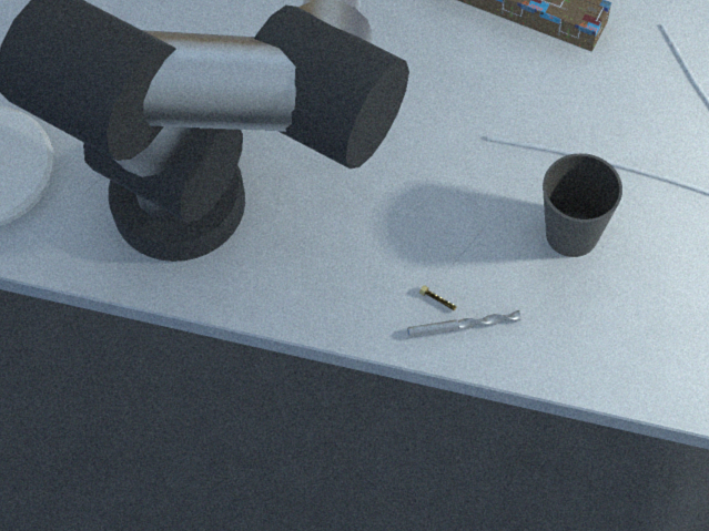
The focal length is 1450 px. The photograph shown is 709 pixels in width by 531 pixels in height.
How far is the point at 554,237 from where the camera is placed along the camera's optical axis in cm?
144.8

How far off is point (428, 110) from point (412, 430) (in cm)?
65.8

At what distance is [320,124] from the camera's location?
1226mm

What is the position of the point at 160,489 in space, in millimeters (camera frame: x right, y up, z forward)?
(-273, -316, 2047)

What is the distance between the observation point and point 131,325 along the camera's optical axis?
7.104 feet

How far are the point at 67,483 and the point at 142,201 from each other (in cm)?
73.7

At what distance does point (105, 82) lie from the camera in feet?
3.800

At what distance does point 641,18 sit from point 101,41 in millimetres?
686

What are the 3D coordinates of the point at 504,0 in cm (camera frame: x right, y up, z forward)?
(16.4, 29.0, 158.2)

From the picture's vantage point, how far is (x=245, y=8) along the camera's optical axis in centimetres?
162.6

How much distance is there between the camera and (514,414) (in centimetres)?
208.4

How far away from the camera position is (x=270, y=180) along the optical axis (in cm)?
152.3

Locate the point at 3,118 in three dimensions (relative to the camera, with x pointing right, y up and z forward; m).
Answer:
(-0.372, 0.157, 1.546)

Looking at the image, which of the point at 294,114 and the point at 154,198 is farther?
the point at 154,198

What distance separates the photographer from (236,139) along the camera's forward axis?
4.628 feet

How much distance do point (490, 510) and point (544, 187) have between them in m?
0.746

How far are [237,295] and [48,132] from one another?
0.288m

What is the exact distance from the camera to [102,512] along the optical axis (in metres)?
2.034

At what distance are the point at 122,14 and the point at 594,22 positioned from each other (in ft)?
1.713
